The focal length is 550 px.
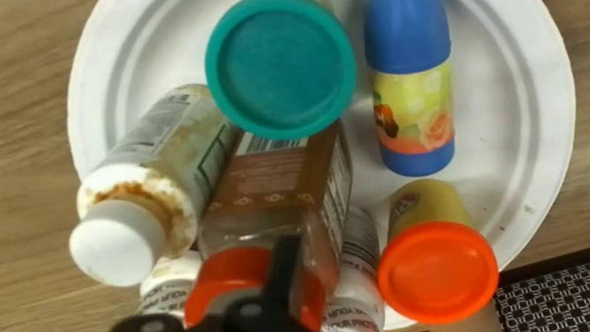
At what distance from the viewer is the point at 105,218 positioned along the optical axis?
0.175 metres

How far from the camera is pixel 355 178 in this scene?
0.271 meters

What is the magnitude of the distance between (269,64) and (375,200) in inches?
4.40

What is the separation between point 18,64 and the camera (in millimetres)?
253

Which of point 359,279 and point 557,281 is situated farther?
point 557,281

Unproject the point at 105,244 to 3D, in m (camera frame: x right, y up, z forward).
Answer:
(-0.059, -0.024, 0.177)

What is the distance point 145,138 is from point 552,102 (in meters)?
0.163

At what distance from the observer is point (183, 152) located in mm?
197

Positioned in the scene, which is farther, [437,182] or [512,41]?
[437,182]

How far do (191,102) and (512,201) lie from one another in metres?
0.153

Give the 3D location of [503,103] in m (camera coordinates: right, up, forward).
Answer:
(0.093, 0.028, 0.237)

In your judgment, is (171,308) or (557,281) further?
(557,281)

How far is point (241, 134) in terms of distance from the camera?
0.772 ft

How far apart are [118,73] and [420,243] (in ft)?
0.474

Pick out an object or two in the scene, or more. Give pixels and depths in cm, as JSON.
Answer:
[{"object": "blue bottle", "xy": [408, 50], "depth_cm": 19.6}, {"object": "orange-lidded yellow tub", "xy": [438, 271], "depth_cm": 22.4}]

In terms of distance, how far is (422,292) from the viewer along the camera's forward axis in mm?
226

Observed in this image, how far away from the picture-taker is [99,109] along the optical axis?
244mm

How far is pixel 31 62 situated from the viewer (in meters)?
0.253
